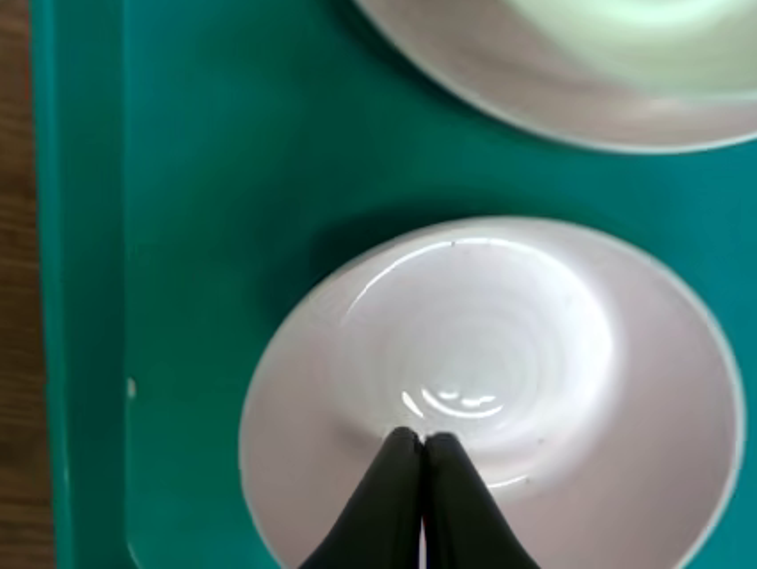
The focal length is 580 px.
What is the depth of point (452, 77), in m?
0.14
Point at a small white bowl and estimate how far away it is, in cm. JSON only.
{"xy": [565, 376], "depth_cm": 17.7}
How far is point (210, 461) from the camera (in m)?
0.19
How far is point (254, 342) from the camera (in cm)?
17.7
